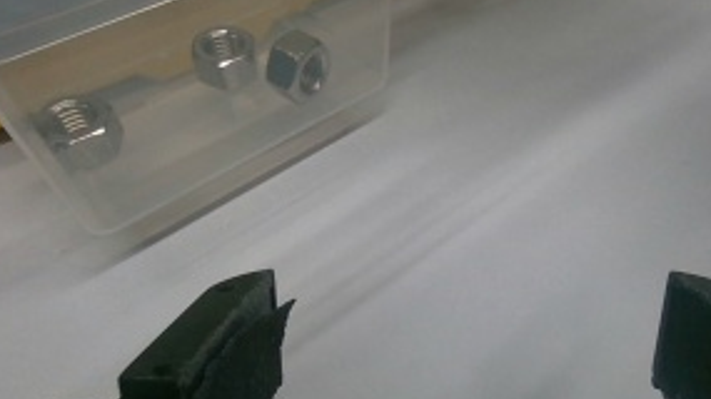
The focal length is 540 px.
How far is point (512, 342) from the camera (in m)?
0.177
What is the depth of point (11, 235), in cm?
19.0
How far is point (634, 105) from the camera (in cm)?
24.3
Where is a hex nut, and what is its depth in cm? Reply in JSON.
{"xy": [81, 130], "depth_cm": 14.0}
